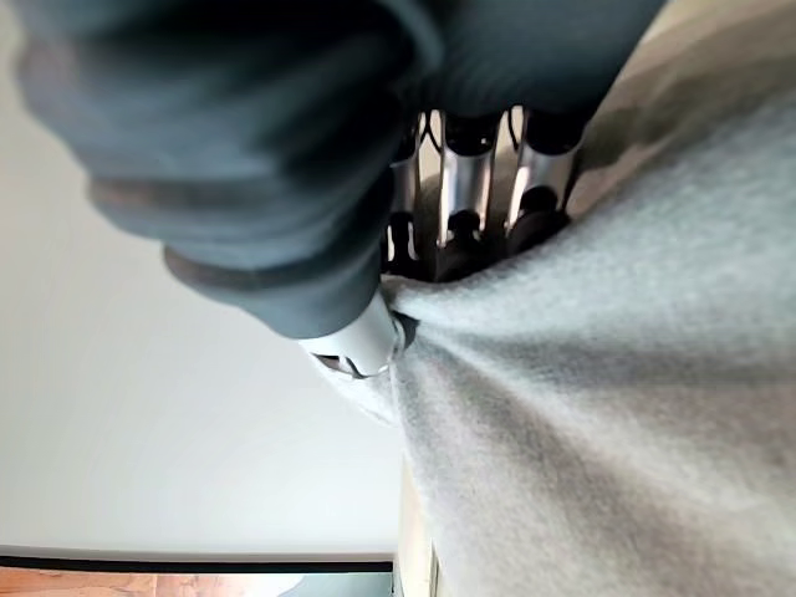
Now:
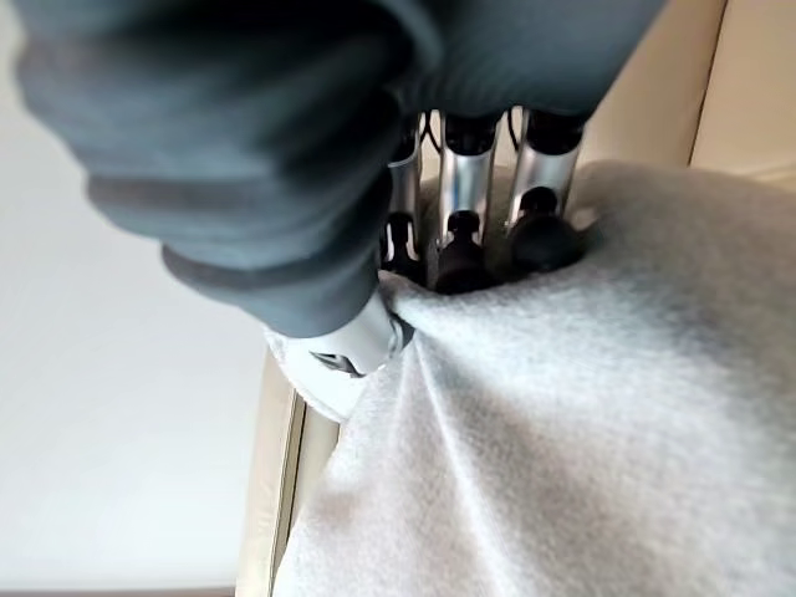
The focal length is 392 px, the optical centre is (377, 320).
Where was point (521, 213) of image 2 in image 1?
on the gripper
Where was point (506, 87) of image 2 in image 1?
on the gripper
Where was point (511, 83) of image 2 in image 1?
on the gripper
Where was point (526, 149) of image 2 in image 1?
on the gripper
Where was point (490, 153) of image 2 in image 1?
on the gripper
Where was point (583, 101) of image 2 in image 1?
on the gripper
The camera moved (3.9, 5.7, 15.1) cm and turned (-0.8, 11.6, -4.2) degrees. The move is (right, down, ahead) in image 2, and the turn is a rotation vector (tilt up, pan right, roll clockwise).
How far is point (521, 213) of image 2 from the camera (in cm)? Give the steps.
Match in image 1: it moves with the camera, so can't triangulate
Depth by eye ~ 11.2 cm
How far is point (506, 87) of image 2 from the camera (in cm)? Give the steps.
Match in image 1: it moves with the camera, so can't triangulate
Depth by eye ~ 7.2 cm
